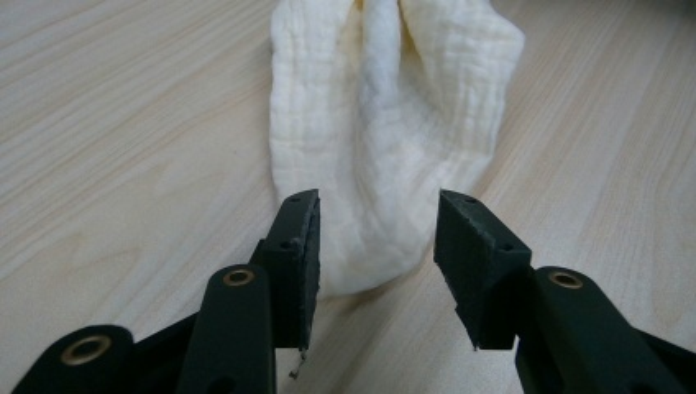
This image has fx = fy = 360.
Tell me: point (517, 253) or point (608, 207), which is nearer the camera?
Point (517, 253)
In the actual world, point (187, 176) is how far from point (544, 23)?
0.210 m
Please tell me the depth of point (414, 191) as seen from the camera.
0.149 m
